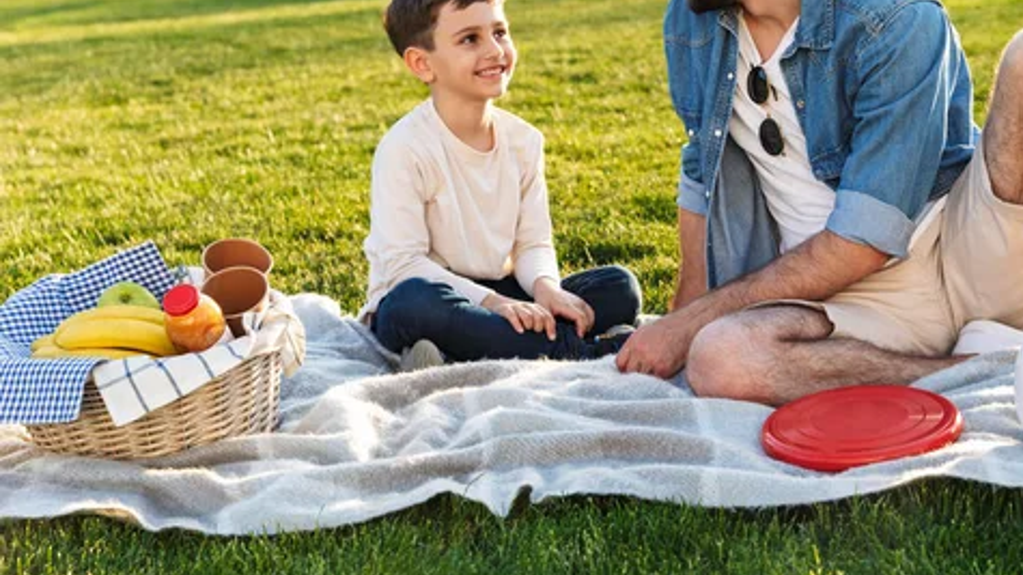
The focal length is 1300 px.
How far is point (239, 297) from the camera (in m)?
3.37
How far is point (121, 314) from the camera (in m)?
3.04
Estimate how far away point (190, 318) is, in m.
2.94
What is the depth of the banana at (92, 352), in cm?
293.8
